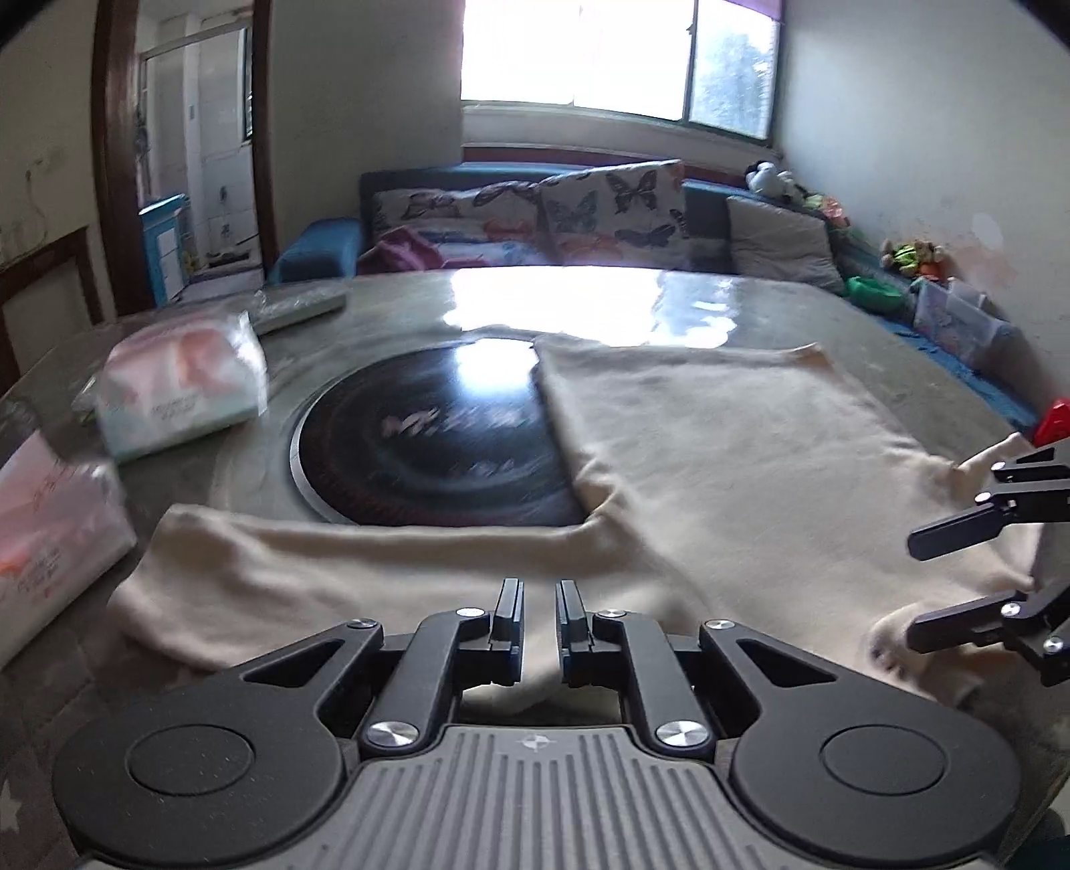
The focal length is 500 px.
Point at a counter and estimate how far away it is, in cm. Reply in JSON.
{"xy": [803, 302], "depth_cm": 60.1}
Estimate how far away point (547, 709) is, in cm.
15.7
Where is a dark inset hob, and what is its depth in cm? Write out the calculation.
Pixel: (429, 449)
Edge pixels: (300, 470), (552, 428)
Span in the image = √((552 - 300)² + (470 - 428)²) = 255 px
True span ≈ 15.4 cm
Distance = focal length × true span / span in the image = 500 × 15.4 / 255 = 30.2 cm
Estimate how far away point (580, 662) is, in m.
0.106
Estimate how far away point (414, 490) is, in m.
0.255
